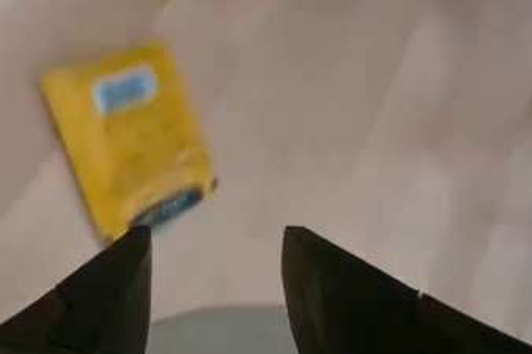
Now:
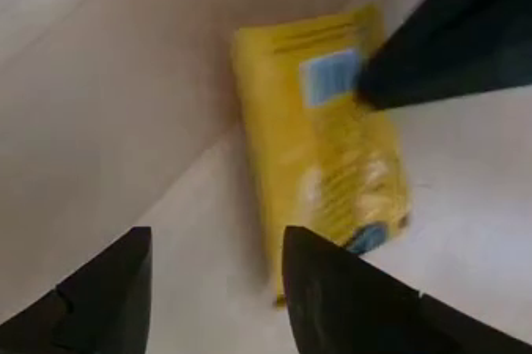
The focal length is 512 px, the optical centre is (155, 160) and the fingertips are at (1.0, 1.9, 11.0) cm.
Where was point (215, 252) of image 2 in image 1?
[71, 225]
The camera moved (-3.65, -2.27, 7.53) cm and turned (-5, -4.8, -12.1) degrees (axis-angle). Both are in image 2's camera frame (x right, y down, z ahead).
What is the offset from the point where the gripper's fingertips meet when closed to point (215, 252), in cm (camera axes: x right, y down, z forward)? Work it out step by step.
Match in image 1: (71, 225)
Lens distortion: small
With the camera's turn undone = (71, 225) rotated by (5, 4.8, 12.1) degrees = (108, 166)
Disparity in x = 108 - 215 = -107 px
Pixels from centre = 108 - 155 = -47 px
Depth = (focal length * move right - pixels from centre * move ahead) / disparity = (512 * (-3.65) - (-47) * 7.53) / (-107) = (-1868.8 - (-353.91)) / (-107) = -1514.89 / (-107) = 14.2 cm
Right of the camera = (x - centre x) * depth / focal length = (215 - 155) * 14.2 / 512 = 1.7 cm
Down from the camera = (y - centre y) * depth / focal length = (252 - 160) * 14.2 / 512 = 2.6 cm
Offset = (right, down, depth) - fingertips = (1.7, 2.6, 14.2) - (1.0, 1.9, 11.0) = (0.7, 0.7, 3.2) cm
Between the fingers? no
